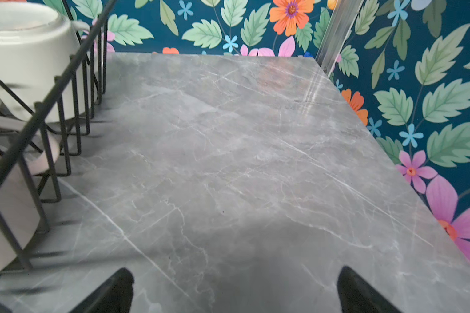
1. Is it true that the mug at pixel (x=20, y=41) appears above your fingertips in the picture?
Yes.
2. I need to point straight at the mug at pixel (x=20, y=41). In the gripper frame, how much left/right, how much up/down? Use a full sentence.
In gripper coordinates, pointing the fingers straight at the mug at pixel (x=20, y=41) calls for a shift of 17.3 cm to the left and 9.4 cm up.
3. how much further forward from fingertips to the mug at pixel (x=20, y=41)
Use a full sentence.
The approach depth from the fingertips to the mug at pixel (x=20, y=41) is about 12.7 cm.
